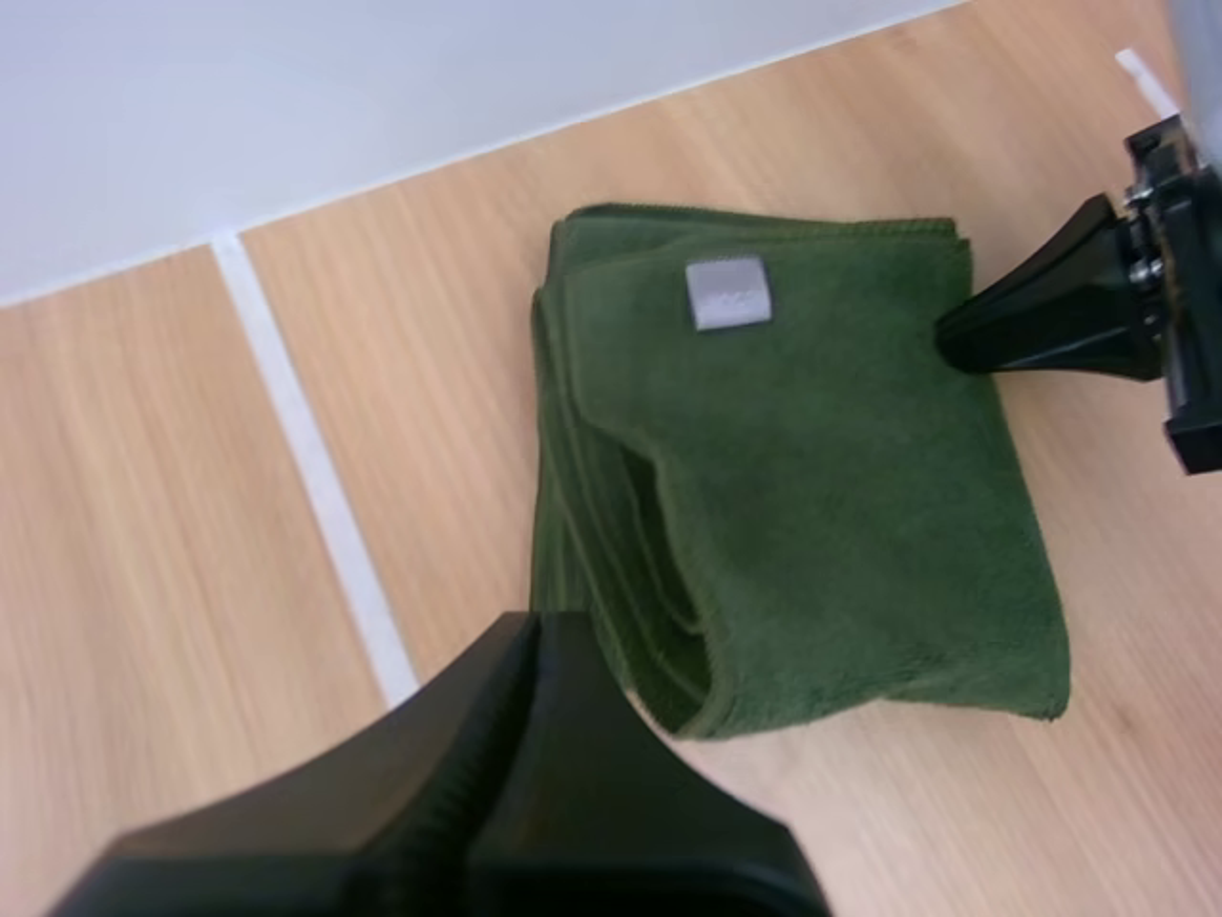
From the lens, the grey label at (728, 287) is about 289 millimeters away.
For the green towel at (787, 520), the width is 184 millimeters.
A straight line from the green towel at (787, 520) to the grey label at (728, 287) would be 93 millimeters long.
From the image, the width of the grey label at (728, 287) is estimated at 32 millimeters.
